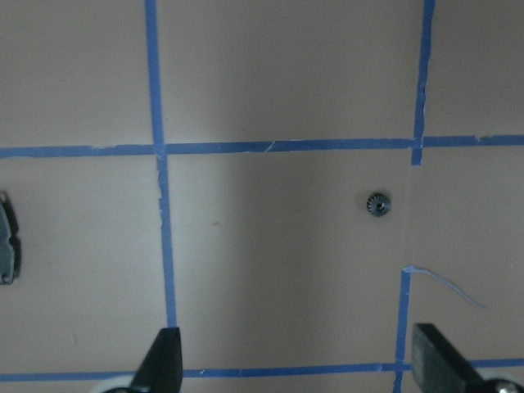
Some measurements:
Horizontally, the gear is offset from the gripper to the right.
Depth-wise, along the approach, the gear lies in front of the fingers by 8.4 inches.
